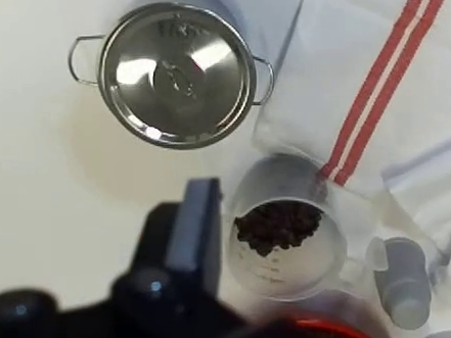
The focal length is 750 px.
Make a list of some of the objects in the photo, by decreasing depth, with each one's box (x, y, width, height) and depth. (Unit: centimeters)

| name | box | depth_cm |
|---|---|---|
| clear plastic measuring cup | [224, 155, 124, 146] | 57.6 |
| gray plastic bottle | [374, 238, 58, 92] | 56.1 |

